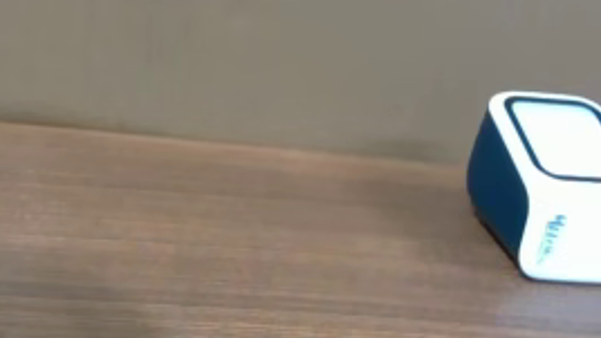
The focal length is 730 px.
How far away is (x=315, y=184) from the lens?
1.909 feet

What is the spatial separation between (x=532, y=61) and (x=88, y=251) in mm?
390

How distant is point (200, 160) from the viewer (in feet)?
1.936

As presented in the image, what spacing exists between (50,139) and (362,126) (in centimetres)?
26.2

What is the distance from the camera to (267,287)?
1.458 feet

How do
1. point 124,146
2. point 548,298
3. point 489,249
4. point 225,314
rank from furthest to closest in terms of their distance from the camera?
1. point 124,146
2. point 489,249
3. point 548,298
4. point 225,314

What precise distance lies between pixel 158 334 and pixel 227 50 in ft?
0.933

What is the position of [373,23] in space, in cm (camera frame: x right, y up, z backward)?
(5.3, 11.3, -60.4)

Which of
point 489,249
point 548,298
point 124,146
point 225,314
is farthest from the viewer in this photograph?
point 124,146

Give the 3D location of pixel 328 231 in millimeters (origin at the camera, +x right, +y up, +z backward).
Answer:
(17, -44, -519)

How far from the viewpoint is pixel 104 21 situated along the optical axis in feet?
1.887

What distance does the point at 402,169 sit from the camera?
25.00 inches

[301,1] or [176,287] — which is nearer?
[176,287]

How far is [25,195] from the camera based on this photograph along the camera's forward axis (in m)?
0.489

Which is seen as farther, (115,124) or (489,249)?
(115,124)

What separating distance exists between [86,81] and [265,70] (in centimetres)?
14.9

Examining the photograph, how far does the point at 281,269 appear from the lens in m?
0.466

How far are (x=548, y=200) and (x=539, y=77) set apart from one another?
182 mm

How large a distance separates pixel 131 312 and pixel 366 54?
12.32 inches

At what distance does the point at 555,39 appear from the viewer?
63.0 centimetres

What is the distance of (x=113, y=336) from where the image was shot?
0.374m

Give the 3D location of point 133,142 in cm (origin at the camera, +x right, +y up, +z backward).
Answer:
(-14.0, 2.3, -60.0)

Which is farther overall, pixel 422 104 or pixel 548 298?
pixel 422 104
